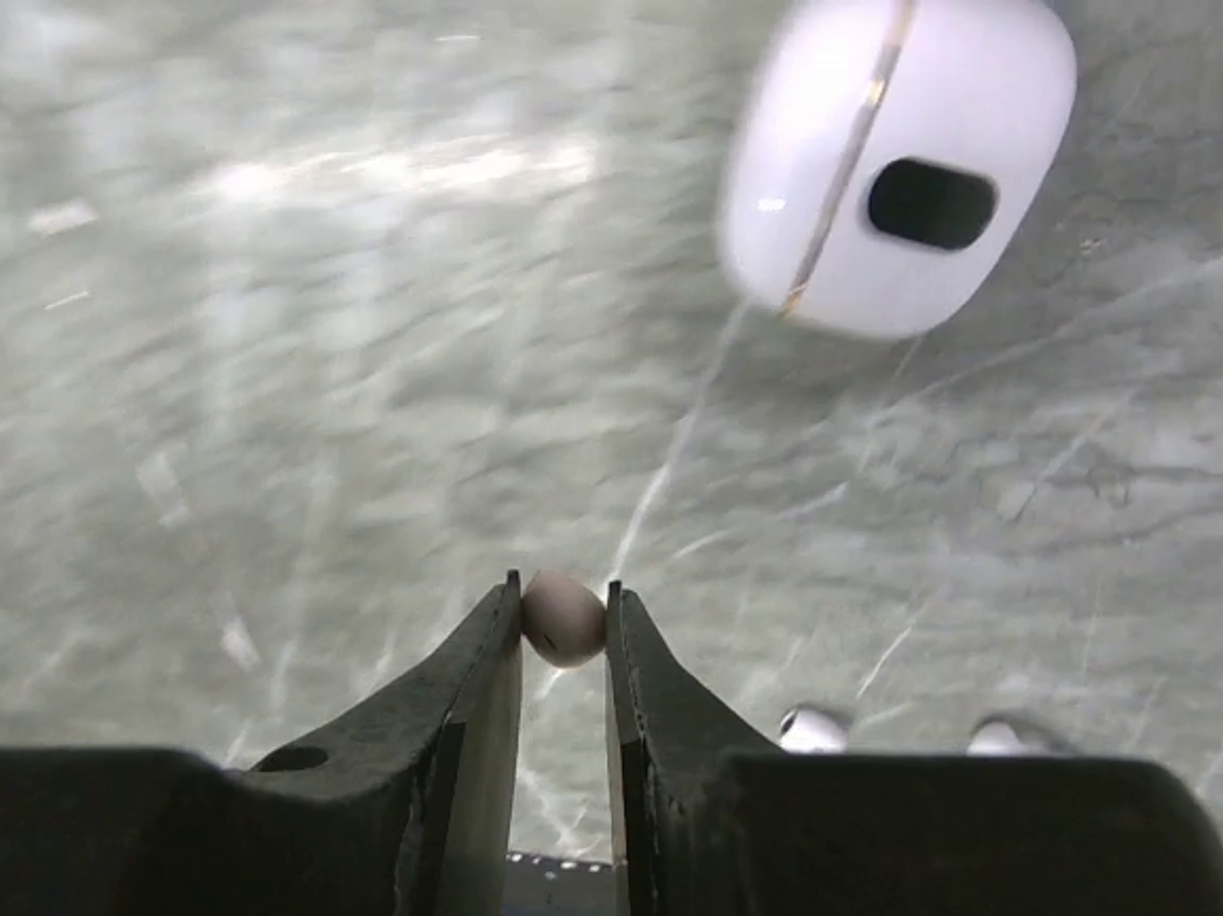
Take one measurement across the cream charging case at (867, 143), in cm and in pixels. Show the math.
Physical size: about 4.4 cm
Edge pixels: (750, 101), (1031, 202)
Size in pixels = sqrt((1031 - 750)^2 + (202 - 101)^2) = 299 px
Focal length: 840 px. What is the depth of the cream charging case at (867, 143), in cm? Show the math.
Distance from the camera = focal length * physical size / size in pixels = 840 * 4.4 / 299 = 12.4 cm
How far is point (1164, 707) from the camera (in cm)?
21.5
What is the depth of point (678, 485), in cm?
19.4
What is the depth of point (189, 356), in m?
0.192
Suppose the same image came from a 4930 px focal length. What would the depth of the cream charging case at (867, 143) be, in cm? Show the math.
Distance from the camera = focal length * physical size / size in pixels = 4930 * 4.4 / 299 = 72.5 cm
